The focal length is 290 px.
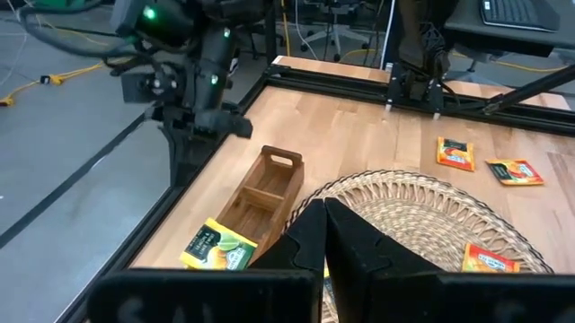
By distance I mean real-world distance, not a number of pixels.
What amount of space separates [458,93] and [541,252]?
0.41 metres

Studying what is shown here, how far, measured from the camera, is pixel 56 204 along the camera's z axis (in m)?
1.49

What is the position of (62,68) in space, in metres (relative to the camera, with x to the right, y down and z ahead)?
(-2.006, -0.844, 2.535)

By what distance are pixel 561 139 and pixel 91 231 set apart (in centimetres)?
173.5

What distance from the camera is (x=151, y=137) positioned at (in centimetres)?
186.8

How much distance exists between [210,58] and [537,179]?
56.8 centimetres

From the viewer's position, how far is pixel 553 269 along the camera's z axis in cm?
39.3

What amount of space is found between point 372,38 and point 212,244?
2.78 meters

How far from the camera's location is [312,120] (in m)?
0.64

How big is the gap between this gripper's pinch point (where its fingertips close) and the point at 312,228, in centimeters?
3.0

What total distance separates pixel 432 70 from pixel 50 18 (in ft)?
13.90

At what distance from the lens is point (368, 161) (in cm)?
54.8

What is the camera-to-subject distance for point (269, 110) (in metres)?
0.67

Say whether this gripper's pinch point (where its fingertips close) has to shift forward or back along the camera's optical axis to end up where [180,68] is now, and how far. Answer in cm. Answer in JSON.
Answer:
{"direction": "forward", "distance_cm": 20.8}

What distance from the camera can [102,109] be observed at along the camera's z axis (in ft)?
6.86

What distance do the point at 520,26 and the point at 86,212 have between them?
6.238 ft

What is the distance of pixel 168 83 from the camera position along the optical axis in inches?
12.05

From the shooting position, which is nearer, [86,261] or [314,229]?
[314,229]

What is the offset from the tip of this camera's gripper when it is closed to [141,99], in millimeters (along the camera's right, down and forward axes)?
(-167, -88, 195)

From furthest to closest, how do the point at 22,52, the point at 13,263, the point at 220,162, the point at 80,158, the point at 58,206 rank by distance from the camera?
the point at 22,52 > the point at 80,158 > the point at 58,206 > the point at 13,263 > the point at 220,162

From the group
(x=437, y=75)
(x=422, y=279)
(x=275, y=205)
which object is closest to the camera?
(x=422, y=279)

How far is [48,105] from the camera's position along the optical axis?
213.6 centimetres

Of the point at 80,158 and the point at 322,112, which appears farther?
the point at 80,158

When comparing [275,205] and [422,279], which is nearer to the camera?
[422,279]

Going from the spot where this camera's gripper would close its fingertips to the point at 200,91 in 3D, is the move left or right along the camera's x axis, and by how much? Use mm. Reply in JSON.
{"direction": "left", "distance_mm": 108}

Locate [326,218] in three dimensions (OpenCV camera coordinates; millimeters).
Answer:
(11, 16, 89)

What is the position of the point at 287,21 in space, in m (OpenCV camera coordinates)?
(-0.019, -1.238, 2.502)
